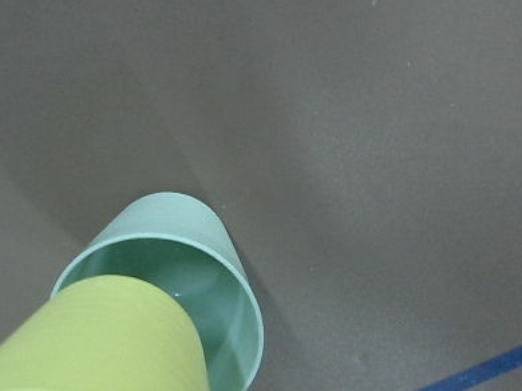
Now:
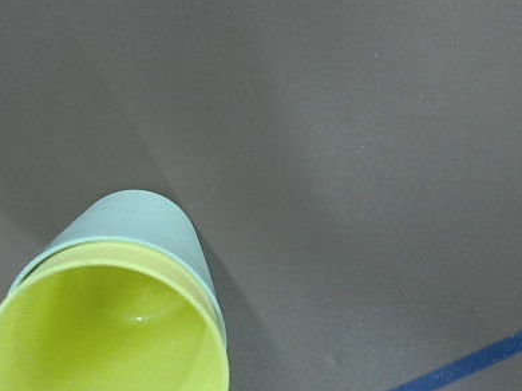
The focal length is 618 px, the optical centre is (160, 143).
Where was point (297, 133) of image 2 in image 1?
[329, 138]
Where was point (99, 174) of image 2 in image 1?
[135, 175]
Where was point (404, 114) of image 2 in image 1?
[434, 121]
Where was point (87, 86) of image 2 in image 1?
[126, 89]
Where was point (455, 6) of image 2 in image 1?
[486, 16]
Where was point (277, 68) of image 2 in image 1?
[311, 75]
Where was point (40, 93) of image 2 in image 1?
[81, 95]
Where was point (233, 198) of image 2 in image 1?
[265, 200]
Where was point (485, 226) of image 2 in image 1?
[511, 232]
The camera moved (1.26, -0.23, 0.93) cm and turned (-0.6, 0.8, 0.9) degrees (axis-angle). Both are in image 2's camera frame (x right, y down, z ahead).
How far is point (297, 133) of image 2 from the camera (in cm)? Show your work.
Match in image 1: (329, 138)
Lens distortion: small
With the camera's turn undone = (329, 138) rotated by (0.6, -0.8, -0.9) degrees = (320, 129)
Shift in x = 320 - 297 = 23 px
Pixels from centre = 320 - 160 = 160 px
Depth = (focal length · move right - pixels from centre · move ahead) / shift = (618 · 1.26 - 160 · 0.93) / 23 = (778.68 - 148.8) / 23 = 629.88 / 23 = 27.4 cm
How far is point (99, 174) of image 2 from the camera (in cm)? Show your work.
Match in image 1: (135, 175)
Lens distortion: small
With the camera's turn undone = (135, 175) rotated by (0.6, -0.8, -0.9) degrees = (127, 169)
Shift in x = 127 - 99 = 28 px
Pixels from centre = 127 - 160 = -33 px
Depth = (focal length · move right - pixels from centre · move ahead) / shift = (618 · 1.26 - (-33) · 0.93) / 28 = (778.68 - (-30.69)) / 28 = 809.37 / 28 = 28.9 cm
